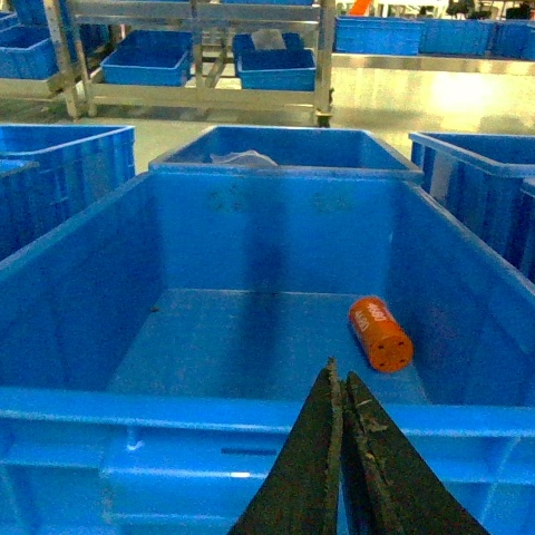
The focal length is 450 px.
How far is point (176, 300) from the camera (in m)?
0.566
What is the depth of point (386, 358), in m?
0.436
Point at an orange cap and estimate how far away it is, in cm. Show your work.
Position in the image: (379, 333)
Edge pixels: (363, 298), (399, 370)
Size in the image = sqrt((399 - 363)^2 + (370 - 298)^2) = 80 px
Actual size ≈ 8.4 cm
Depth = focal length * actual size / size in the image = 450 * 8.4 / 80 = 47.2 cm
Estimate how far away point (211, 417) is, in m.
0.154
